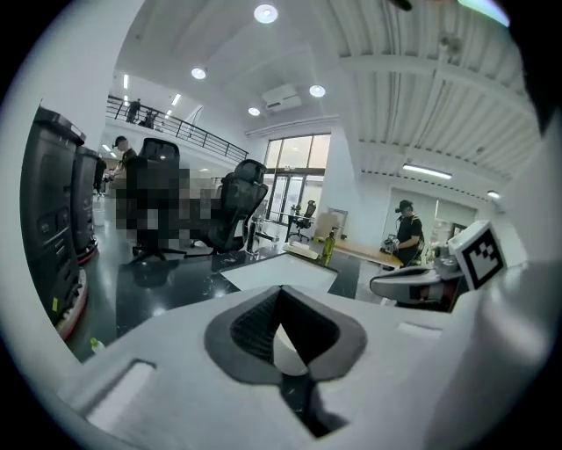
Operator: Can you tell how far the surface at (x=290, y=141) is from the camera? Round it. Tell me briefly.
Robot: Somewhere near 569cm.
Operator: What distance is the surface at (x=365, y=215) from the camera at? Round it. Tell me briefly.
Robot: Roughly 398cm.
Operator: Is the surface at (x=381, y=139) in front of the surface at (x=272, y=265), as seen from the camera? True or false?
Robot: False.
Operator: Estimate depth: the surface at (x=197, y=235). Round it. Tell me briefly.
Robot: Its depth is about 106cm.
